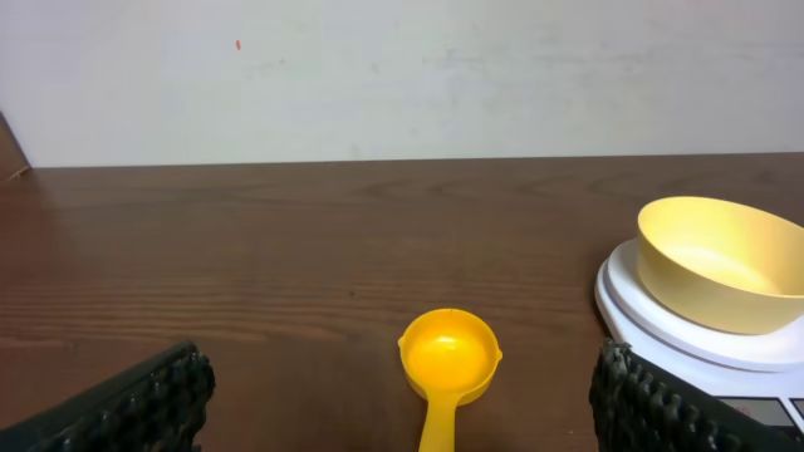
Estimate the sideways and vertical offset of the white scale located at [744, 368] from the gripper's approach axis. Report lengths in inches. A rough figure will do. 9 in right, 5 in down.
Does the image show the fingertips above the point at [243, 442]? Yes.
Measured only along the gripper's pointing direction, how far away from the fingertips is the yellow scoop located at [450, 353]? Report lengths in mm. 150 mm.
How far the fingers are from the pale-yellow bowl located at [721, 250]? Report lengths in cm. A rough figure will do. 35 cm.
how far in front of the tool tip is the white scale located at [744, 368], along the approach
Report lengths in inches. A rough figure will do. 5 in.
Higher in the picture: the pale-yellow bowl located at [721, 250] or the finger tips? The pale-yellow bowl located at [721, 250].
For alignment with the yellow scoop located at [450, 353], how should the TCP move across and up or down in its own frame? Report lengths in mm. 33 mm right, 136 mm down.
